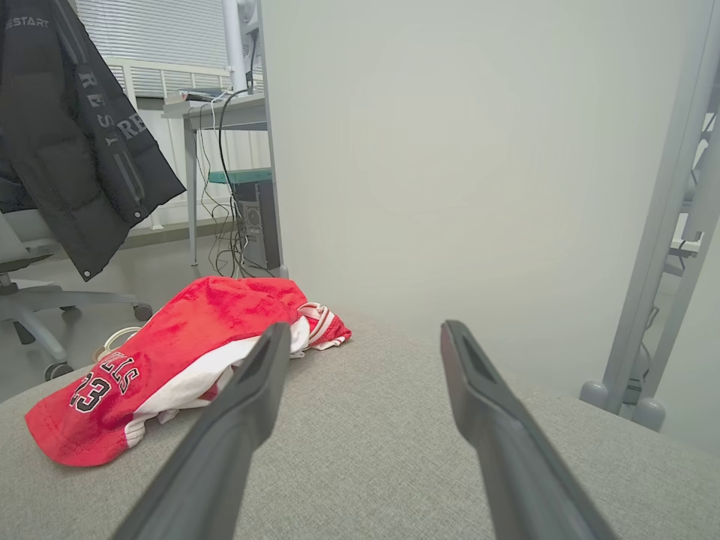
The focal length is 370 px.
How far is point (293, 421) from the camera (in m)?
0.315
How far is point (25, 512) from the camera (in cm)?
24.9
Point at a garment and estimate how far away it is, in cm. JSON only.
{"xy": [166, 372], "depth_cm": 30.6}
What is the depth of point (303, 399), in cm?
34.2
